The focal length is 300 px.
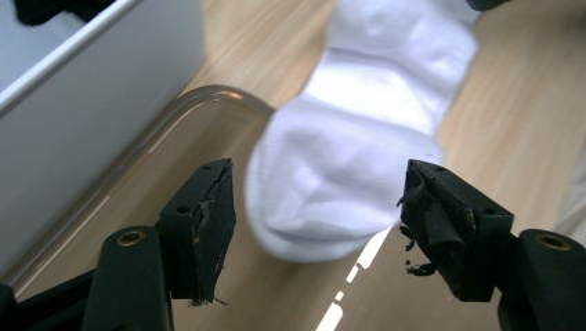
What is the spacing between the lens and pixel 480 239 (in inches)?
2.62

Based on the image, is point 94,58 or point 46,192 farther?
point 46,192

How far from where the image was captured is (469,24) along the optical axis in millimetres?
218

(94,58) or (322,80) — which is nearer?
(94,58)

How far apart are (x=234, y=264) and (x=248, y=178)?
1.74 inches

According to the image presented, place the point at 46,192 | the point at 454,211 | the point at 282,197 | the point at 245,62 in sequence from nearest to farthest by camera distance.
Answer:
the point at 454,211 < the point at 46,192 < the point at 282,197 < the point at 245,62

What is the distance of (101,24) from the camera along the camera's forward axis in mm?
92

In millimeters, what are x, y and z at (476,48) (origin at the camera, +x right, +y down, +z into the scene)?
(131, -84, 213)

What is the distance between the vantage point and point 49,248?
0.458 feet

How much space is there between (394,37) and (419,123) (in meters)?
0.060

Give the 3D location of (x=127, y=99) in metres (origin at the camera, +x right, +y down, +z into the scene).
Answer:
(-0.072, -0.029, 0.130)

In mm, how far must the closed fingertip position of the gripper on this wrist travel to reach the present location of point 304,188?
45

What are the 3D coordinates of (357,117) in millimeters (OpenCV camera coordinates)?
(38, -28, 176)

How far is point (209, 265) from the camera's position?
74mm

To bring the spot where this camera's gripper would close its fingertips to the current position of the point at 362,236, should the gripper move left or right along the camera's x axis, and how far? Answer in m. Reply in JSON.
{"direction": "right", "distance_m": 0.027}

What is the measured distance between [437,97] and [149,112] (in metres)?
0.174

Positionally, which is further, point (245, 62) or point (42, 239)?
point (245, 62)

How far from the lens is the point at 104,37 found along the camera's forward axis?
9.7 centimetres

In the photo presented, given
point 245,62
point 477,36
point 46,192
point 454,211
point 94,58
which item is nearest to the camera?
point 454,211

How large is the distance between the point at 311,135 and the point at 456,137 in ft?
0.317

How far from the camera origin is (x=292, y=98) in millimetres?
180

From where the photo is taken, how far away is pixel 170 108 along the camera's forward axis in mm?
166

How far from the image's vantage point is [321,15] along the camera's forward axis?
203mm

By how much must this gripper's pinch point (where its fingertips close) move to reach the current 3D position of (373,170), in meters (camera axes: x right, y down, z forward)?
(0.034, -0.005, 0.048)

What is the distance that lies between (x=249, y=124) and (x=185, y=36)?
0.180 feet

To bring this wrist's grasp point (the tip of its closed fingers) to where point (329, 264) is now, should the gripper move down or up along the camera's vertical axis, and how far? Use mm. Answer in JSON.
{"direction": "down", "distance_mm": 44}

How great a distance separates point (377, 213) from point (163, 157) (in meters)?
0.118
